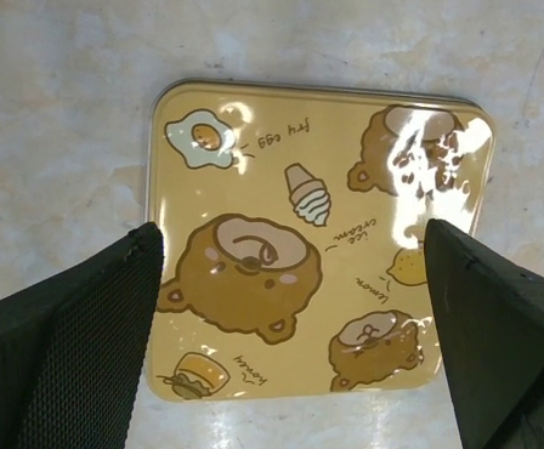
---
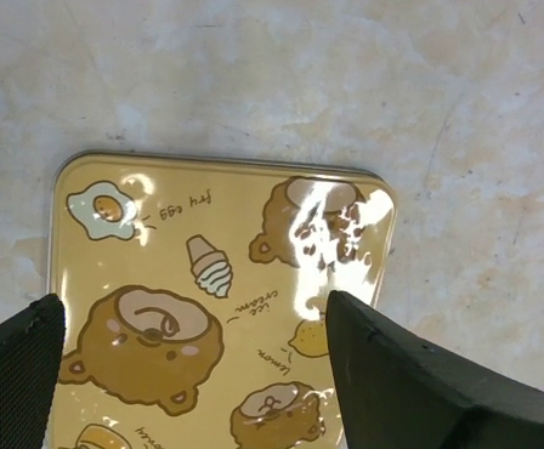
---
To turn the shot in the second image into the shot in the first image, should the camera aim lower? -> Yes.
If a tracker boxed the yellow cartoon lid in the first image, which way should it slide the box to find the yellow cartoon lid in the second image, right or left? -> Left.
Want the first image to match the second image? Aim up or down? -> Up.
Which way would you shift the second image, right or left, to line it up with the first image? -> Right.
